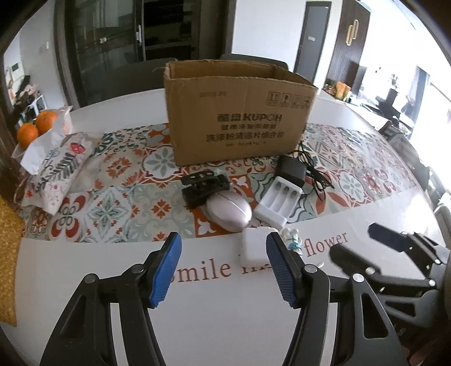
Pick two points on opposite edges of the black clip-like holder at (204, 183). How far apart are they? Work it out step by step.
Actual span ≈ 6.7 cm
Opposite edges: (182, 195), (225, 175)
Span in pixels = √((225 − 182)² + (195 − 175)²) = 47 px
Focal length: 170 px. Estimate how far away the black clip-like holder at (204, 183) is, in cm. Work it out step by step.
Depth = focal length × actual span / span in pixels = 170 × 6.7 / 47 = 24.2 cm
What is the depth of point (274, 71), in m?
0.299
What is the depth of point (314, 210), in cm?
25.0
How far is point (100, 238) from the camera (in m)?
0.195
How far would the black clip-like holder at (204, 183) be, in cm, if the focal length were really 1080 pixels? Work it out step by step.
Depth = focal length × actual span / span in pixels = 1080 × 6.7 / 47 = 154.0 cm
